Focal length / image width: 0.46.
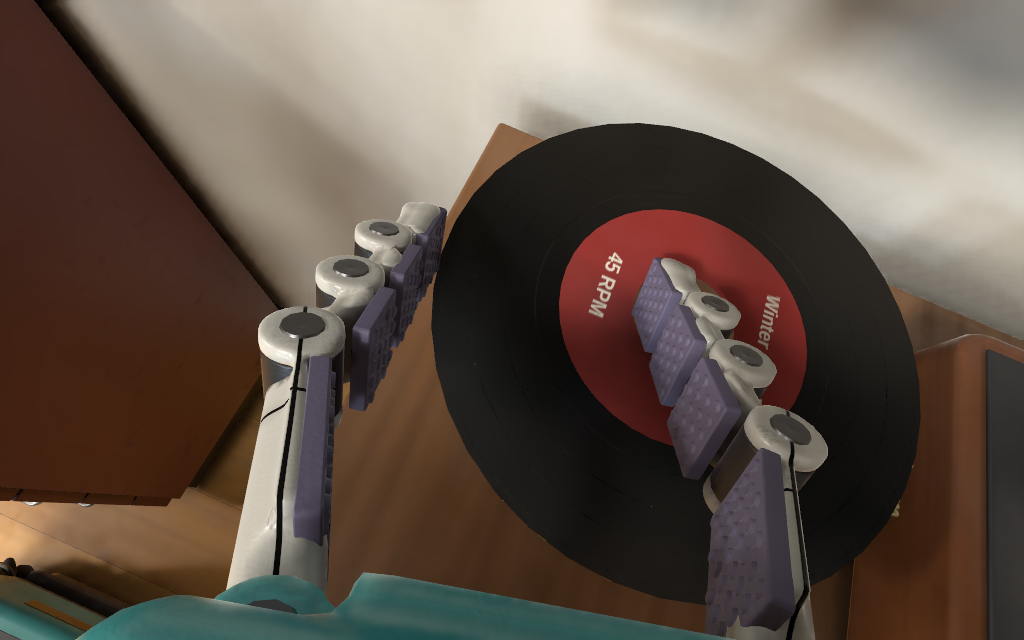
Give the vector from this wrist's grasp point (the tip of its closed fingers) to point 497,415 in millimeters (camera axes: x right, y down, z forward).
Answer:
(-14, 39, 0)

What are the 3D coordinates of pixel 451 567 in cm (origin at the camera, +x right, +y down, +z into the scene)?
(-2.5, 10.1, 20.1)

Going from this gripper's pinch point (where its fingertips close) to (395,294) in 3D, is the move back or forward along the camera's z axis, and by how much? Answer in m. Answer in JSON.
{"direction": "back", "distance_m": 0.040}

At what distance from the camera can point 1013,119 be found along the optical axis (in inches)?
8.52

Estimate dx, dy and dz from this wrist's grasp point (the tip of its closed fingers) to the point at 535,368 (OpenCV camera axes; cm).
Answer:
(-0.2, 2.6, 0.8)

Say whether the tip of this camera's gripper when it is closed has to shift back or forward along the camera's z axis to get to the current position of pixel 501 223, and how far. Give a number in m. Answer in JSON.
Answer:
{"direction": "forward", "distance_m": 0.026}

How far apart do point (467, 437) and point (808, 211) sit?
0.163 meters

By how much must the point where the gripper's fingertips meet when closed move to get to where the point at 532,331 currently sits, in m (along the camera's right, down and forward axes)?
(-0.003, 0.014, 0.012)

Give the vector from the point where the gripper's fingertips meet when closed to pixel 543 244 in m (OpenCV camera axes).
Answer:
(0.002, -0.017, 0.026)

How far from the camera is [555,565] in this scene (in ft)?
0.676

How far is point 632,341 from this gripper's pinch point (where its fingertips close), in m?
0.039

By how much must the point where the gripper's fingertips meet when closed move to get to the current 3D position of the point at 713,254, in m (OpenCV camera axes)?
(0.066, -0.014, 0.034)

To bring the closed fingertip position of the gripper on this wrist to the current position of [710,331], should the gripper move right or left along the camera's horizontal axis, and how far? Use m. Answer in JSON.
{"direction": "right", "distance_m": 0.041}

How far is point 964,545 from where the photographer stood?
0.562 feet

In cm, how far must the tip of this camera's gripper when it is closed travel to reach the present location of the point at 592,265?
3.3

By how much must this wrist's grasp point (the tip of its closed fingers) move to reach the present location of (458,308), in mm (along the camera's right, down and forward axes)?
(-27, 6, 12)

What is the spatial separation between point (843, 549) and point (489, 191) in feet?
0.533

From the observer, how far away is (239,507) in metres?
0.974

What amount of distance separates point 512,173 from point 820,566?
16.2cm

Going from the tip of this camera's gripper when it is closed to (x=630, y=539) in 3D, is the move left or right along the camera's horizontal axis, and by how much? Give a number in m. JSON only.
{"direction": "right", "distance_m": 0.025}
